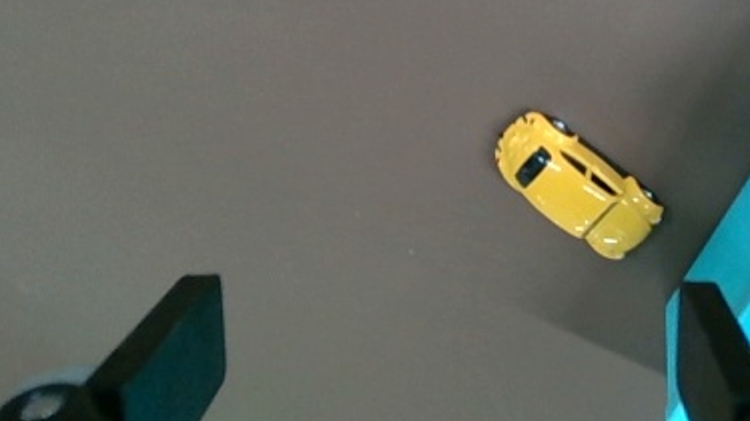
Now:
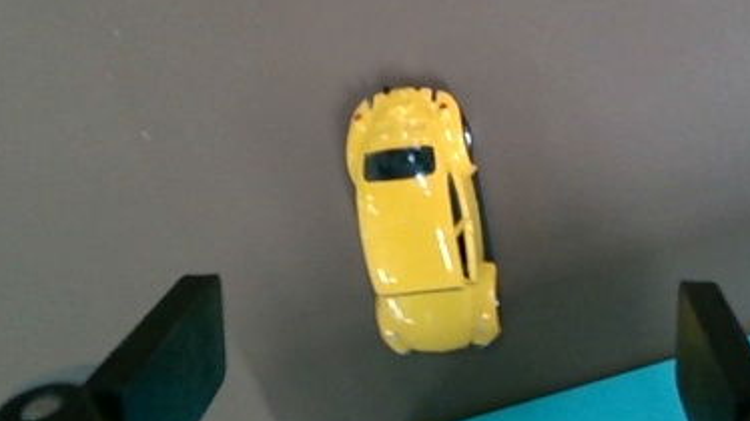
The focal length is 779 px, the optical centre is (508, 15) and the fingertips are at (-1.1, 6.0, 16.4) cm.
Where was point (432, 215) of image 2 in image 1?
[569, 178]
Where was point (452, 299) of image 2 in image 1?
[618, 211]
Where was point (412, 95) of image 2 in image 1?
[513, 127]
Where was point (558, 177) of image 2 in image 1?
[622, 105]
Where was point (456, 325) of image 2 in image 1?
[635, 223]
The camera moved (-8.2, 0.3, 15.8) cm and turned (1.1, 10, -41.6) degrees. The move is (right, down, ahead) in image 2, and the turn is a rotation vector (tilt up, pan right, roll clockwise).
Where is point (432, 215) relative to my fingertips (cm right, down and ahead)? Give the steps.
Same point in image 1: (569, 178)
Lens distortion: small
Without the rotation = (569, 178) rotated by (-1.1, -10, 41.6) degrees = (313, 146)
Disparity in x = 313 - 432 = -119 px
Pixels from centre = 313 - 508 = -195 px
Depth = (focal length × move right - pixels from centre × move ahead) / disparity = (779 × (-8.2) - (-195) × 15.8) / (-119) = (-6387.8 - (-3081)) / (-119) = -3306.8 / (-119) = 27.8 cm
Right of the camera = (x - centre x) × depth / focal length = (432 - 508) × 27.8 / 779 = -2.7 cm
Down from the camera = (y - centre y) × depth / focal length = (215 - 15) × 27.8 / 779 = 7.1 cm
Offset = (right, down, depth) - fingertips = (-2.7, 7.1, 27.8) - (-1.1, 6.0, 16.4) = (-1.6, 1.1, 11.4) cm
Is that point where the fingertips would close? no
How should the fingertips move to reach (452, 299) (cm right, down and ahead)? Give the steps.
Same point in image 1: (618, 211)
Lens distortion: small
Without the rotation = (618, 211) rotated by (-1.1, -10, 41.6) degrees = (328, 203)
Disparity in x = 328 - 452 = -124 px
Pixels from centre = 328 - 508 = -180 px
Depth = (focal length × move right - pixels from centre × move ahead) / disparity = (779 × (-8.2) - (-180) × 15.8) / (-124) = (-6387.8 - (-2844)) / (-124) = -3543.8 / (-124) = 28.6 cm
Right of the camera = (x - centre x) × depth / focal length = (452 - 508) × 28.6 / 779 = -2.1 cm
Down from the camera = (y - centre y) × depth / focal length = (299 - 15) × 28.6 / 779 = 10.4 cm
Offset = (right, down, depth) - fingertips = (-2.1, 10.4, 28.6) - (-1.1, 6.0, 16.4) = (-1.0, 4.4, 12.2) cm
Is that point where the fingertips would close? no
